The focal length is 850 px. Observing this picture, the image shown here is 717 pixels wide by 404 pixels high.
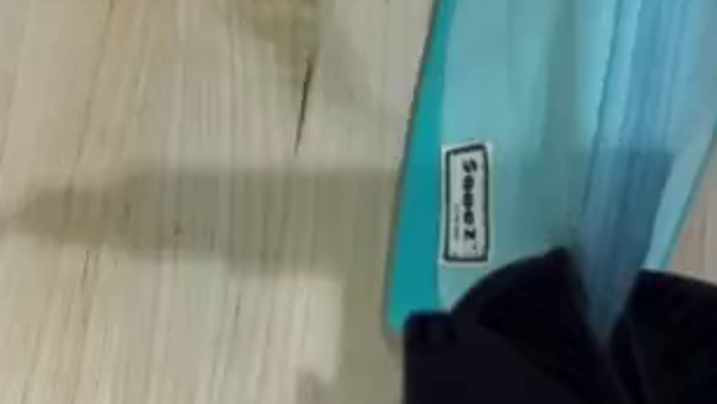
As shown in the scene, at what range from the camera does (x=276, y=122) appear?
278 millimetres

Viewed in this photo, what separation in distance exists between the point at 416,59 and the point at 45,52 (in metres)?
0.120

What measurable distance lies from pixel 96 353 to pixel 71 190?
5.2 cm

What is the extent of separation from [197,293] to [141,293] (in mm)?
17

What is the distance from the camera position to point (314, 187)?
276 millimetres

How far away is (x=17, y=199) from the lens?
27.3 centimetres

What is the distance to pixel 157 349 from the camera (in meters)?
0.269

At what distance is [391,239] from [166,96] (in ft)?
0.281

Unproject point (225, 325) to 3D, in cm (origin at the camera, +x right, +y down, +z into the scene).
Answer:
(-4.2, 3.9, 27.0)

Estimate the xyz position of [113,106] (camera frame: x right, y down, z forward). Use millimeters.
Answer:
(-79, -31, 277)

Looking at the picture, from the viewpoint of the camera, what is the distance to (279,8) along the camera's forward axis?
11.12 inches

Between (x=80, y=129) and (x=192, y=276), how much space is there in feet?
0.195

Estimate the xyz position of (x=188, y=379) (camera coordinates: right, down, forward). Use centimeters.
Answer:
(-5.3, 5.6, 26.8)

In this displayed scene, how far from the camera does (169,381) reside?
267mm

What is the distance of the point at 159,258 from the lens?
0.272 metres

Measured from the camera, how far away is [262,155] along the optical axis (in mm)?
277

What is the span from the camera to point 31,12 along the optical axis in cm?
28.0

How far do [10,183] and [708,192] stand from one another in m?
0.227
